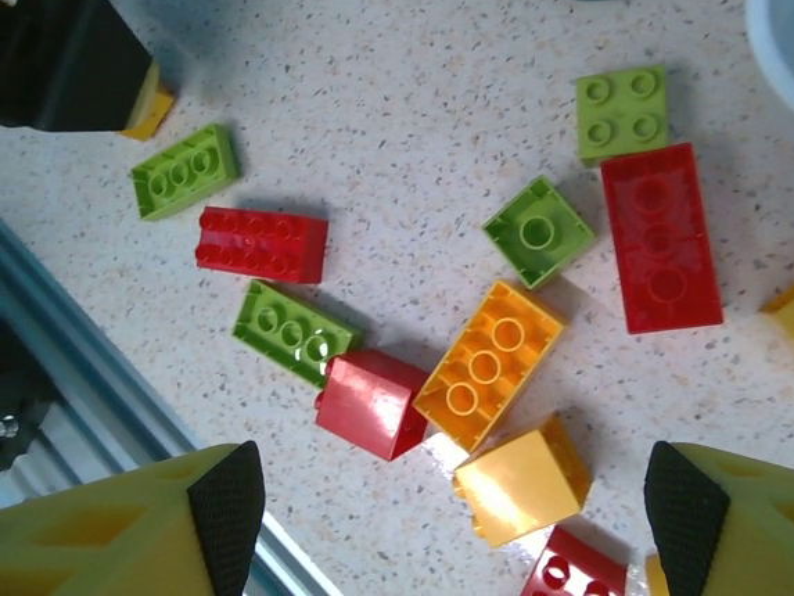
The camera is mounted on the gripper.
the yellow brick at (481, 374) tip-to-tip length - 6.4 cm
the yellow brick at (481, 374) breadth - 3.1 cm
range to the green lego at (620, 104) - 20.1 cm
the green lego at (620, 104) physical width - 3.1 cm
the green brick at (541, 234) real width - 3.1 cm
